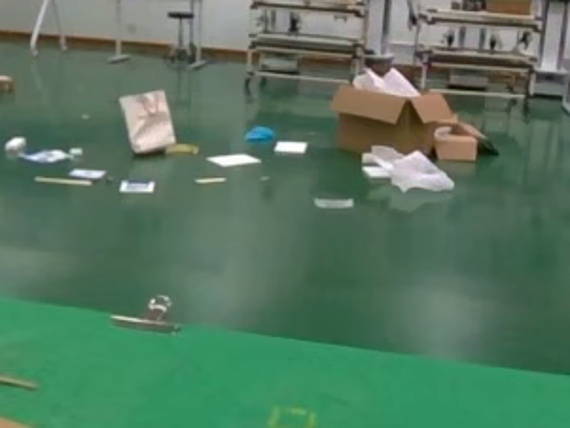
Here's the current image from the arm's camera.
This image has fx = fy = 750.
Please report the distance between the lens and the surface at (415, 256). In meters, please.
About 3.1 m from the camera.
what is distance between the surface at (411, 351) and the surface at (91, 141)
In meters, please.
About 2.8 m, straight-line.
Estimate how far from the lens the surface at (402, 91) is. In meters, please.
Maybe 4.4 m.
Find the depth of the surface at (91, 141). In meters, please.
Close to 4.6 m.
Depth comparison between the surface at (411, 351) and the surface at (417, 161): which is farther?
The surface at (417, 161) is further away.
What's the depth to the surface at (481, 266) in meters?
3.1 m or so.
